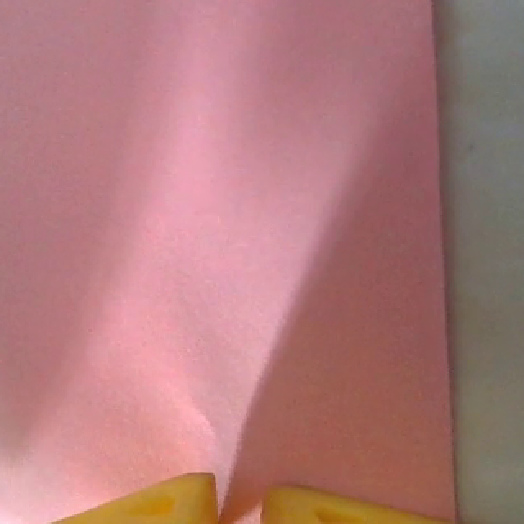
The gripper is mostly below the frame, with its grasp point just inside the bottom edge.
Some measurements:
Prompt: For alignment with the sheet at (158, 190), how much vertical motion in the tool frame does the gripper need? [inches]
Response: 1.7 inches up

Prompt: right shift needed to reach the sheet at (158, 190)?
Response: No

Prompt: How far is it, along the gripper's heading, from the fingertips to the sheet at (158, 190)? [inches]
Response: 0.5 inches

